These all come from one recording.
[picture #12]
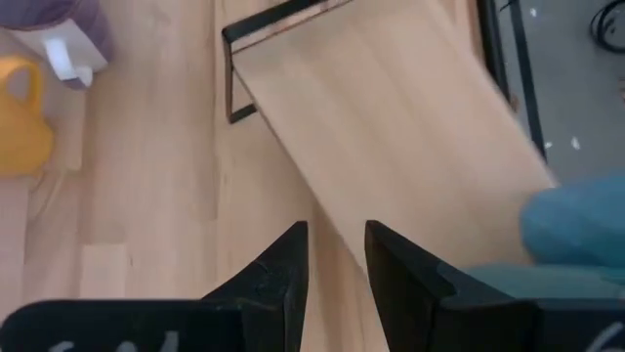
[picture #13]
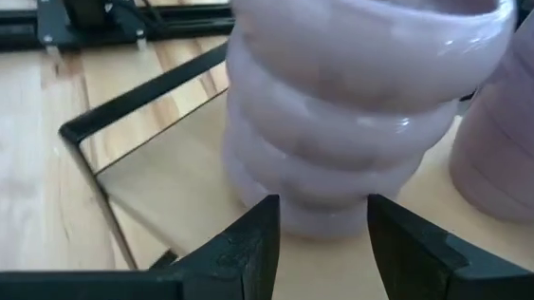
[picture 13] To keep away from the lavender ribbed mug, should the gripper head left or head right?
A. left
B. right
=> A
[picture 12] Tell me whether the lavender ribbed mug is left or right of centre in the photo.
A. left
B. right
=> A
